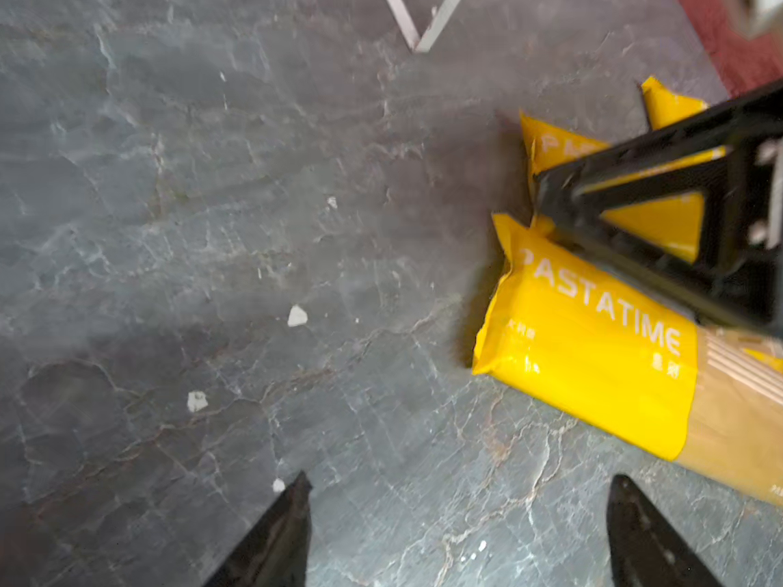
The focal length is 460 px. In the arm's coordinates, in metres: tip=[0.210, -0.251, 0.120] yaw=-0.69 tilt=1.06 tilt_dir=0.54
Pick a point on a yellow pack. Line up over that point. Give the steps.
Yellow pack: at (580, 341)
Where the gripper would land: (304, 510)
Gap right in the picture ≈ 0.133 m
Gap up in the picture ≈ 0.076 m
Picture right, in the arm's axes = (cos(yaw), sin(yaw)) = (cos(-0.69), sin(-0.69)) = (0.771, -0.637)
Picture up, in the arm's axes = (-sin(yaw), cos(yaw)) = (0.637, 0.771)
Move = gap right × picture right + gap up × picture up = 0.133 × (0.771, -0.637) + 0.076 × (0.637, 0.771) = (0.151, -0.026) m
Target = tip + move = (0.210, -0.251) + (0.151, -0.026) = (0.361, -0.277) m
Length of the move = √(0.151² + (-0.026)²) = 0.153 m
Lined up to begin with (within 0.02 m)? 0.153 ≥ 0.02, so no
